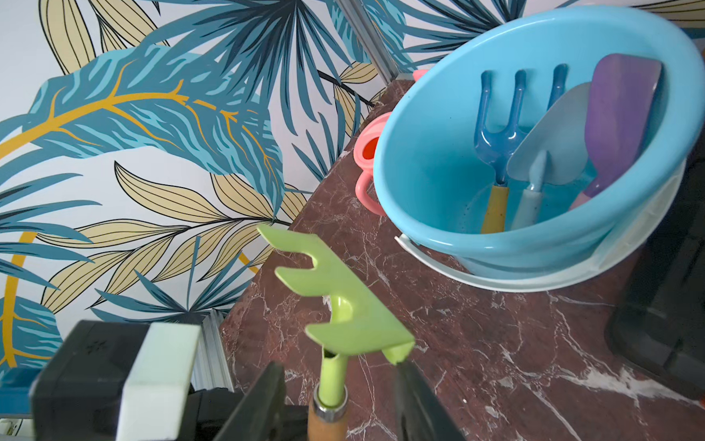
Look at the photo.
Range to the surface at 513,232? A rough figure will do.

179 millimeters

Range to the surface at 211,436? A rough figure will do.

150 millimeters

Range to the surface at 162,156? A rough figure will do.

494 millimeters

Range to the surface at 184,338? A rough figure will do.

110 millimeters

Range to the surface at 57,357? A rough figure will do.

86 millimeters

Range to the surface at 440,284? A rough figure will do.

380 millimeters

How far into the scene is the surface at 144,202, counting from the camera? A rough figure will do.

504 millimeters

